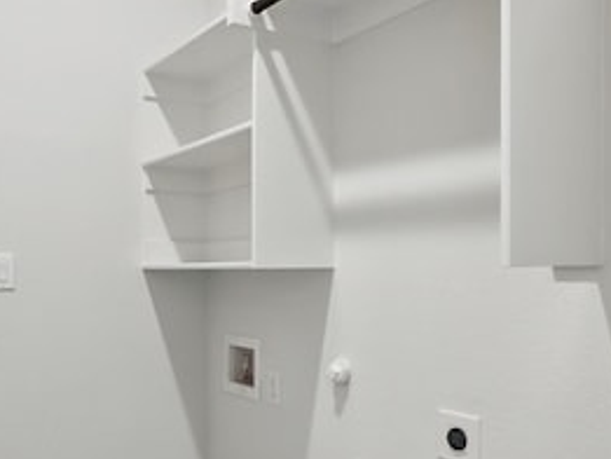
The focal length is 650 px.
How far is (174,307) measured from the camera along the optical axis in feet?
8.22

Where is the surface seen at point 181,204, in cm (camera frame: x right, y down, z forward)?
(-49, -9, 253)

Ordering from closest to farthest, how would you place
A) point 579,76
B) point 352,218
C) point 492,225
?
point 579,76
point 492,225
point 352,218

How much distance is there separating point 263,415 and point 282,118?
3.33ft

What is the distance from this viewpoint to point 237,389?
7.69ft

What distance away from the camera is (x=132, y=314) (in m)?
2.40

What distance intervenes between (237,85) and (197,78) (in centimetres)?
22

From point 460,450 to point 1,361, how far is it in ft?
4.94

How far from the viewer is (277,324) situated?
7.03 ft

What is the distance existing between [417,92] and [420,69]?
6 cm

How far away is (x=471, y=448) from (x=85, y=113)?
67.3 inches

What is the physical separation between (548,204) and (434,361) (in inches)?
21.9

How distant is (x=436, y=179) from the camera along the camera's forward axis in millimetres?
1632

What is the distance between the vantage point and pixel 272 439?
216 cm

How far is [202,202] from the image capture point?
8.44ft

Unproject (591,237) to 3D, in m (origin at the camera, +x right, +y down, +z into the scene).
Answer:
(0.52, 0.02, 1.26)

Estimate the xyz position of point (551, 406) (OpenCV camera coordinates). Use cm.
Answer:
(49, 36, 135)

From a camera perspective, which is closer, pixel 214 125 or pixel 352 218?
pixel 352 218

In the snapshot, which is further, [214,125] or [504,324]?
[214,125]

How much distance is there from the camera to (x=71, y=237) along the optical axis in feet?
7.48

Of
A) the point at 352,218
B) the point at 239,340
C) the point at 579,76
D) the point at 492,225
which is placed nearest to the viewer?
the point at 579,76

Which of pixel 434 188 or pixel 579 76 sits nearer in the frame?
pixel 579 76

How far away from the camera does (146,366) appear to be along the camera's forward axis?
242cm
